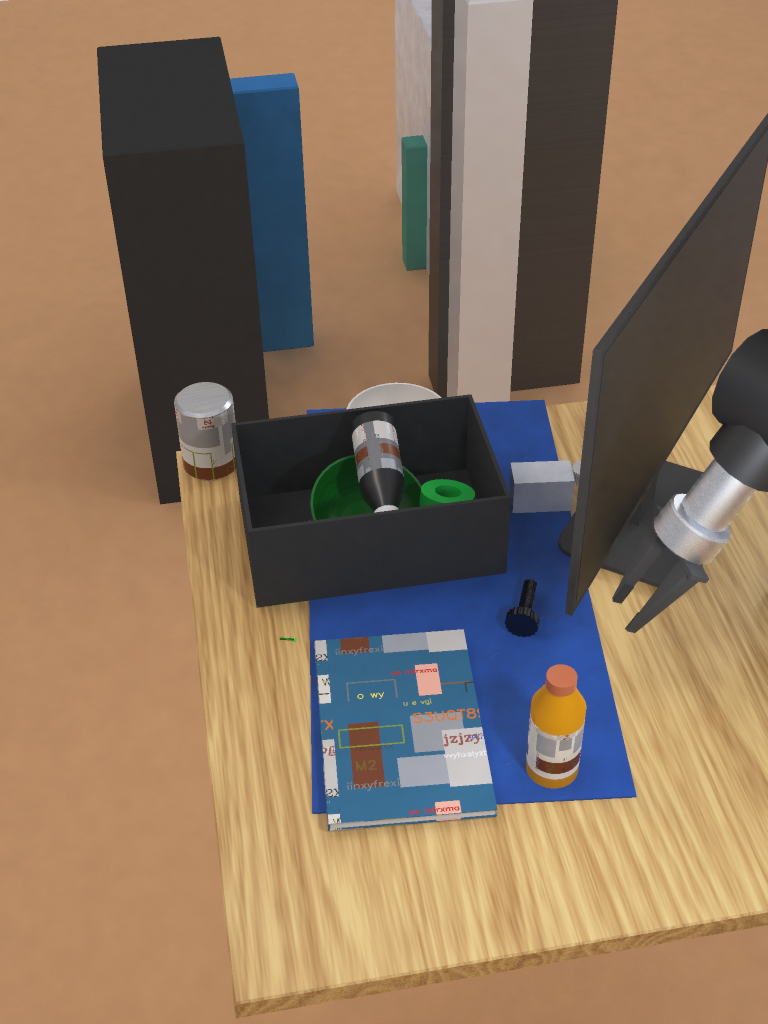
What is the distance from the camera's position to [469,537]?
5.146 ft

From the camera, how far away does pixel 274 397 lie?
3426 millimetres

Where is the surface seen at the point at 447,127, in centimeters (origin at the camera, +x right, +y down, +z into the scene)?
(13.7, -82.9, 291.8)

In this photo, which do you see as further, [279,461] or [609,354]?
[279,461]

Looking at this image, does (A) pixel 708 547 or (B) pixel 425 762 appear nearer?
(A) pixel 708 547

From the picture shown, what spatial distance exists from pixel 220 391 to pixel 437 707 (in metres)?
0.52

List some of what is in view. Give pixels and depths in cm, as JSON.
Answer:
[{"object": "bolt", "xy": [524, 613], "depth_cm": 151.5}, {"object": "can", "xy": [206, 430], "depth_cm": 169.9}]

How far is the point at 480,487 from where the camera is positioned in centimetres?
168.1

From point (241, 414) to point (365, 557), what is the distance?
148.7 cm

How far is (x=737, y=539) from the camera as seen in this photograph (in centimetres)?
166.1

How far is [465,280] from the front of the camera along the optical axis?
9.518ft

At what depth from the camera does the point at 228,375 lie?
291.8 cm

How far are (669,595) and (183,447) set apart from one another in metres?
0.76

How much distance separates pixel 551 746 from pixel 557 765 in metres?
0.03

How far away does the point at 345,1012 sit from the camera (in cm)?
218.4

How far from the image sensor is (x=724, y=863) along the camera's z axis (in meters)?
1.32

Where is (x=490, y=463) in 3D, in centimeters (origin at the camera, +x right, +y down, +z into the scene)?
(12.6, -5.7, 160.3)

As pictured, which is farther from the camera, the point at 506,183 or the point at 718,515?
the point at 506,183
